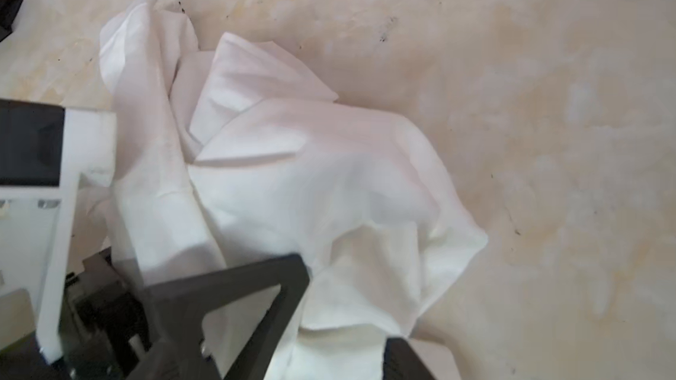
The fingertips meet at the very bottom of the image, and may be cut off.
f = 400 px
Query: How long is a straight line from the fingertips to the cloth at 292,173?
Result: 78 mm
